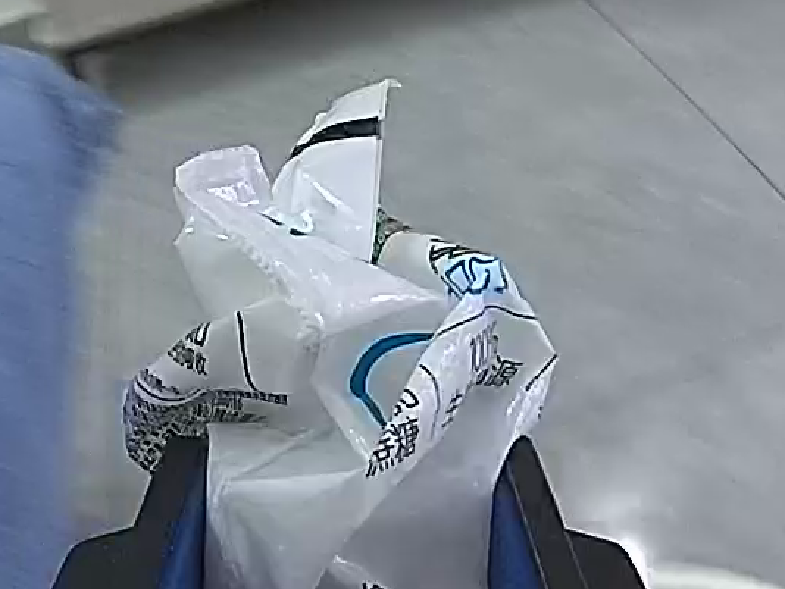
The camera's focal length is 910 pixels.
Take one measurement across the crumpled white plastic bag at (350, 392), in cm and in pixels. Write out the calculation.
True size ≈ 5.7 cm
Endpoints: (123, 404), (551, 382)
Size in pixels = √((551 − 123)² + (404 − 382)²) = 429 px
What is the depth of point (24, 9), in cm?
165.7
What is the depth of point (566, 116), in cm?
117.6
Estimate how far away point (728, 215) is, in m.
0.965
